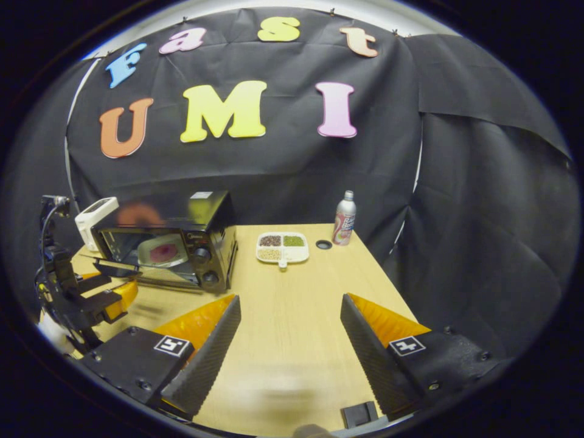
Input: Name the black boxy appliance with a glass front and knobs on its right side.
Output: A toaster oven
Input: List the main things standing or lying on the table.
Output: A toaster oven, a divided white tray with small contents, a small dark round object and a bottle.
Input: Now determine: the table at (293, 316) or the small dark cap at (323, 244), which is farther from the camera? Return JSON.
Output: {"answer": "small dark cap"}
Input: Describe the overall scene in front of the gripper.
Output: A light wooden table stands against black fabric curtains, with colourful letters hung above it. A black toaster oven, a divided white tray and a bottle sit on the table. The gripper's two dark fingers with orange parts reach in from the bottom, and another black device with orange parts is at the left.
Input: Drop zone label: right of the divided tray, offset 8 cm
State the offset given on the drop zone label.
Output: 8 cm
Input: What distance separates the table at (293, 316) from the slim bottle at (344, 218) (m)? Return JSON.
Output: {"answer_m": 0.366}
